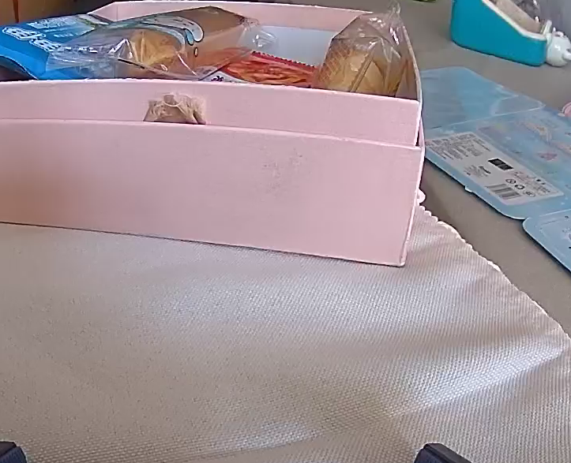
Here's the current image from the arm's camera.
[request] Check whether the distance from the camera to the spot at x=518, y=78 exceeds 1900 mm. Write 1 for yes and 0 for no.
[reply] 0
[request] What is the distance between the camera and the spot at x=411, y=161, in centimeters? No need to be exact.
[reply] 21
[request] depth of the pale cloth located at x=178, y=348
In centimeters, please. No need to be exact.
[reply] 18
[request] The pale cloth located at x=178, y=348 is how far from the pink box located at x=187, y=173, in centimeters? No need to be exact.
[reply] 7
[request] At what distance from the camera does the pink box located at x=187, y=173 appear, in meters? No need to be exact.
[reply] 0.22
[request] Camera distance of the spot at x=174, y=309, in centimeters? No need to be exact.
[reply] 20
